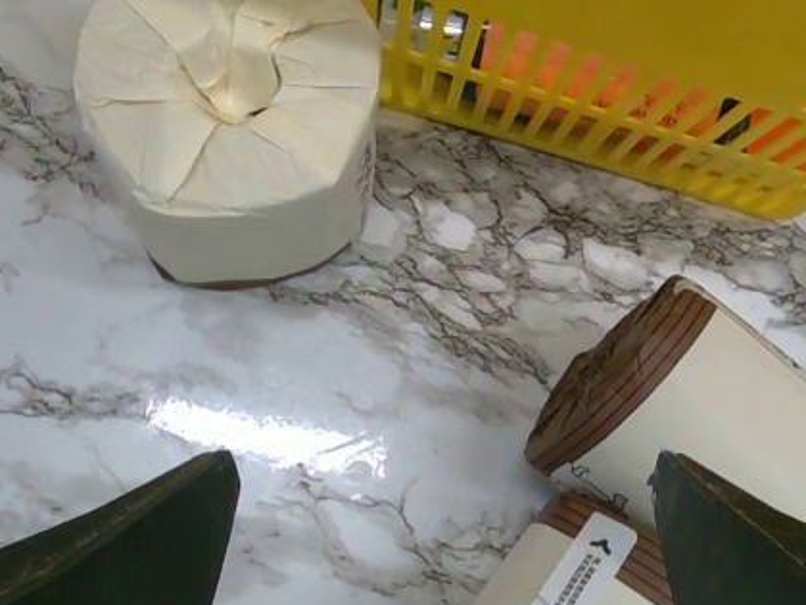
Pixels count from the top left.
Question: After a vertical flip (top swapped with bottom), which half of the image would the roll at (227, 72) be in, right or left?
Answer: left

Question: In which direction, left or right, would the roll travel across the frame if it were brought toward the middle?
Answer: right

